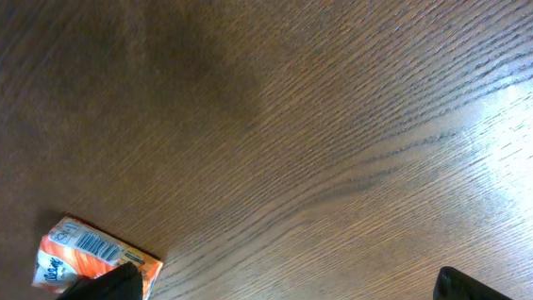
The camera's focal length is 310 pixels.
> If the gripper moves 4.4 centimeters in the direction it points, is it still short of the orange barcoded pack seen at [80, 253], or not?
Yes.
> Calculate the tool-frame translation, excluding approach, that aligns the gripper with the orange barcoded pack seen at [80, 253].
Move the gripper 13.5 centimeters to the left and 6.1 centimeters down.
